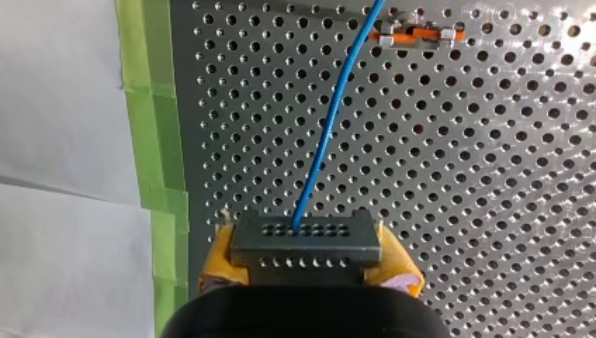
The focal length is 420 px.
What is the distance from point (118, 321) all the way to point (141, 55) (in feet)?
1.049

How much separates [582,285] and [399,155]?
20.1cm

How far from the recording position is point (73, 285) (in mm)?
510

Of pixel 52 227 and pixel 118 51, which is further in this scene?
pixel 52 227

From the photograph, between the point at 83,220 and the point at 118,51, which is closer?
the point at 118,51

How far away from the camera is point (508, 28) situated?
31.5cm

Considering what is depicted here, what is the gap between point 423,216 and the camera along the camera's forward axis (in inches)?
14.99

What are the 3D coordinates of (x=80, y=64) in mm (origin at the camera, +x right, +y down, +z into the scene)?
(-202, -108, 393)

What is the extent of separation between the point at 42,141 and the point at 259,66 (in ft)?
0.807

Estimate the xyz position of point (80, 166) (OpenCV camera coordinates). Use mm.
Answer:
(-224, -14, 435)

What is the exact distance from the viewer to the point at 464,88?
336 millimetres

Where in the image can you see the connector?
[302,235]

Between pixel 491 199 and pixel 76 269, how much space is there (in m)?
0.453

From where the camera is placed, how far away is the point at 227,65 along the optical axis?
14.38 inches

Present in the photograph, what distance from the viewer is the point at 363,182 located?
380 millimetres

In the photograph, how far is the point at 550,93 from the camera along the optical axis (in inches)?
12.82

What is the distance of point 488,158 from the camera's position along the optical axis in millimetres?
353
